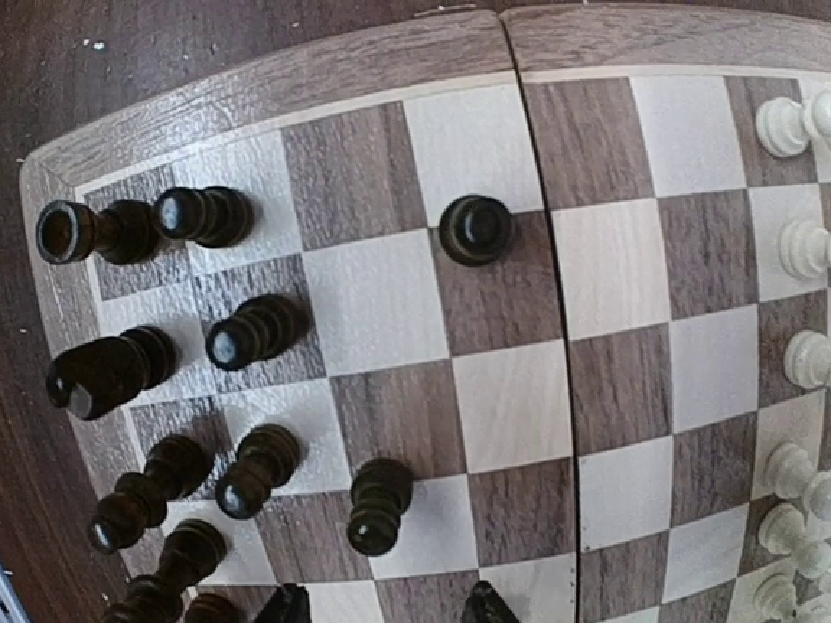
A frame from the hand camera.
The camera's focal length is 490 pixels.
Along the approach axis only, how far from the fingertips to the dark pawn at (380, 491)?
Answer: 2.2 cm.
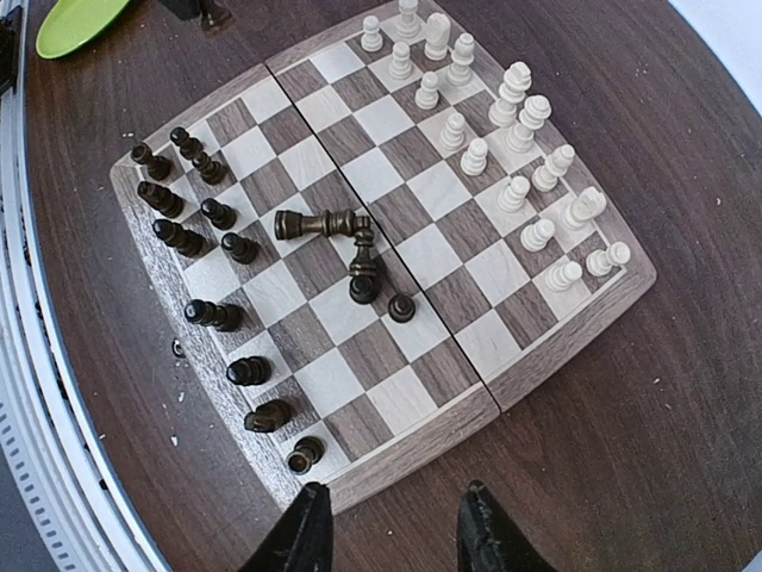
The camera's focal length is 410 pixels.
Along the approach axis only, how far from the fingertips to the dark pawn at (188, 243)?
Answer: 15.3 cm.
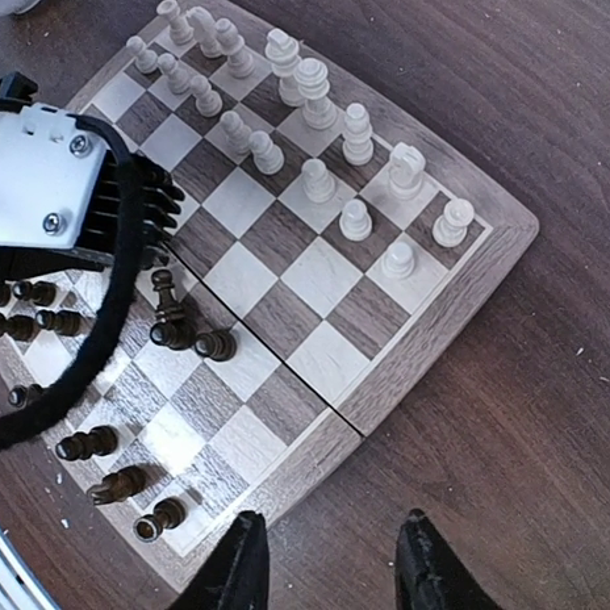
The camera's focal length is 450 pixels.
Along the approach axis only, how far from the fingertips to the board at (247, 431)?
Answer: 10.5 cm.
